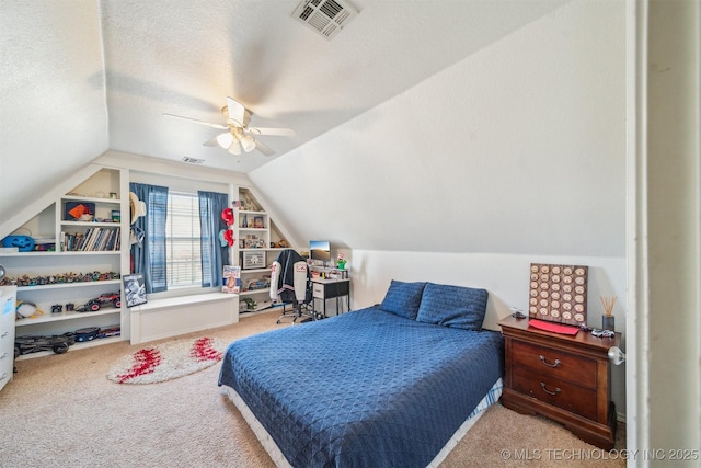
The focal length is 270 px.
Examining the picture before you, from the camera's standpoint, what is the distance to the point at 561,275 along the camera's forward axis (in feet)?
7.70

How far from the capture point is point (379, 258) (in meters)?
4.01

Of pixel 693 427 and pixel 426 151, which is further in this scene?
pixel 426 151

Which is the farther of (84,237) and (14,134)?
(84,237)

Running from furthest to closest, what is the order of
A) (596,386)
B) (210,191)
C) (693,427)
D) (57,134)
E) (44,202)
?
(210,191)
(44,202)
(57,134)
(596,386)
(693,427)

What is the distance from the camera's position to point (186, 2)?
1.32 m

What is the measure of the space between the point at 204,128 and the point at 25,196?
1968 millimetres

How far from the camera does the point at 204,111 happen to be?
236 centimetres

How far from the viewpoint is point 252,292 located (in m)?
4.79

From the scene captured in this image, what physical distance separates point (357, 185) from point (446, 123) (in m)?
1.29

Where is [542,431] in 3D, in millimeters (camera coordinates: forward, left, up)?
(1941, -1366, -1401)

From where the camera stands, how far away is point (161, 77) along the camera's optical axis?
1895 millimetres

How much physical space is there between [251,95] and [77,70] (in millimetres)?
1022

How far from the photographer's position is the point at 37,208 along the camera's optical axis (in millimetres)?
3113

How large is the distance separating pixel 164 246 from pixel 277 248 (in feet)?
5.87

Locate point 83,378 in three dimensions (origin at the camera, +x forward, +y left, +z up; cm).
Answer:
(265, 259, -140)

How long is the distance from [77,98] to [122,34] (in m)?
0.85

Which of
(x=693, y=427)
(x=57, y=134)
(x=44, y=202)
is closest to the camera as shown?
(x=693, y=427)

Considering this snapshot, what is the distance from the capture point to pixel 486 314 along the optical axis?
2842 mm

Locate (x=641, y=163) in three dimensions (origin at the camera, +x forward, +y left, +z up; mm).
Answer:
(409, -436, 105)

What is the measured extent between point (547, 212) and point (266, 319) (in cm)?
414

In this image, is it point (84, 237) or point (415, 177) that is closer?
point (415, 177)

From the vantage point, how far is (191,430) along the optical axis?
1965 millimetres
